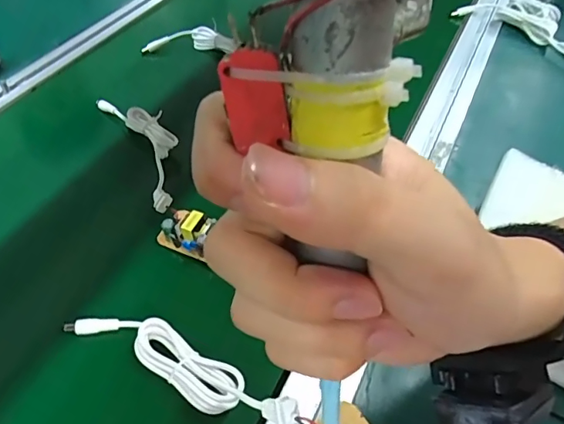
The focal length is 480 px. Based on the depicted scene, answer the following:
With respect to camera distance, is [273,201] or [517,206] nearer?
[273,201]

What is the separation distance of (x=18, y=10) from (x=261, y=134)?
0.868 meters

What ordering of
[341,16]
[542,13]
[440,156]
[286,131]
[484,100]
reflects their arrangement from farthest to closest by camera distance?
[542,13], [484,100], [440,156], [286,131], [341,16]

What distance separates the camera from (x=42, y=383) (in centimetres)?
31.7

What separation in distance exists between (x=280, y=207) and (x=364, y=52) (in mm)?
40

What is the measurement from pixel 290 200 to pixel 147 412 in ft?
0.898

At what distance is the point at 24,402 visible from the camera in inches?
12.15

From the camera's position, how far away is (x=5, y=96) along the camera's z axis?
51.3cm

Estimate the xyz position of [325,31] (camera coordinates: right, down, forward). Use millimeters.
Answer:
(10, -41, 107)

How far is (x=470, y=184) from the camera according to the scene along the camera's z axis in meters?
0.444

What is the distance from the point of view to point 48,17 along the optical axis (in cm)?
76.8

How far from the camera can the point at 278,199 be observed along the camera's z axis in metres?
0.110

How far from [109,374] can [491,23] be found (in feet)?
2.000

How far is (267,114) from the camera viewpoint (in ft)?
0.419

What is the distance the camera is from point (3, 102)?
20.00 inches

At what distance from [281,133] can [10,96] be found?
51.0 centimetres

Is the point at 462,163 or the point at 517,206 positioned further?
the point at 462,163

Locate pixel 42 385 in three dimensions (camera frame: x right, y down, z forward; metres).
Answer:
(-0.160, 0.116, 0.316)

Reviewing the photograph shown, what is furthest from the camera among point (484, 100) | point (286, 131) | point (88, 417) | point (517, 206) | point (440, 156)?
point (484, 100)

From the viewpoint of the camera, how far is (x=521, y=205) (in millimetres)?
406

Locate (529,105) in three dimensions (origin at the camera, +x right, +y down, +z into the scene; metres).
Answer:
(0.263, -0.116, 0.544)

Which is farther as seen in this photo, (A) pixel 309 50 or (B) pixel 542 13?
(B) pixel 542 13

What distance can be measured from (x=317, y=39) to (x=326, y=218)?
41mm
